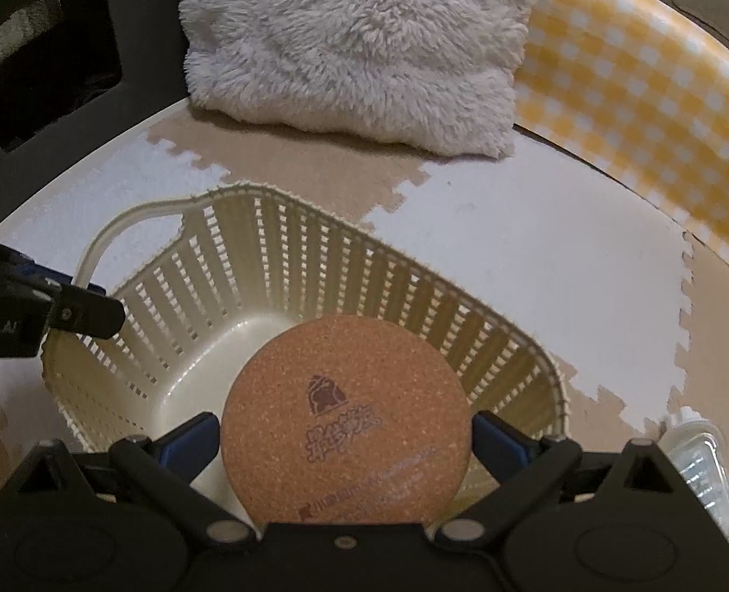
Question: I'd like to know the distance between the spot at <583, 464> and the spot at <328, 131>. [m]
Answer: 0.393 m

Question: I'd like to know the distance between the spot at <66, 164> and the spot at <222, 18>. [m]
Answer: 0.240 m

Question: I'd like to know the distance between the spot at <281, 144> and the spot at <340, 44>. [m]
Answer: 0.122 m

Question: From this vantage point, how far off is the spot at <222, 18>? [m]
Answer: 0.301 m

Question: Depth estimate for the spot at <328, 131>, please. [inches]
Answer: 15.6 in

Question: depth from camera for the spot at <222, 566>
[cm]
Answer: 4.4 cm

